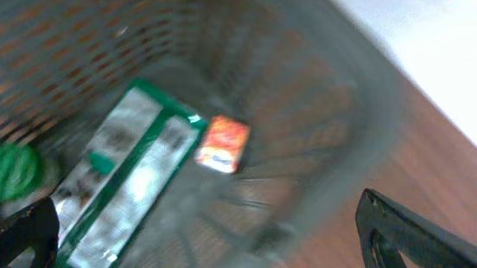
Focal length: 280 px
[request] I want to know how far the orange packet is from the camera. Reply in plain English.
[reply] The camera is 41.8 centimeters from the orange packet.
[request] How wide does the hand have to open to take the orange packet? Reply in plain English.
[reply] That'd be about 5.9 centimeters.
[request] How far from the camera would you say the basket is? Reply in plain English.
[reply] Somewhere near 34.0 centimeters.
